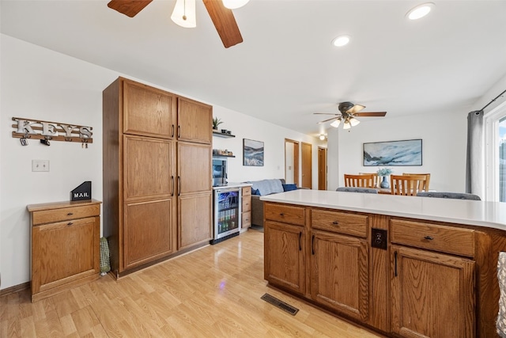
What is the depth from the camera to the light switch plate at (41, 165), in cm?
209.8
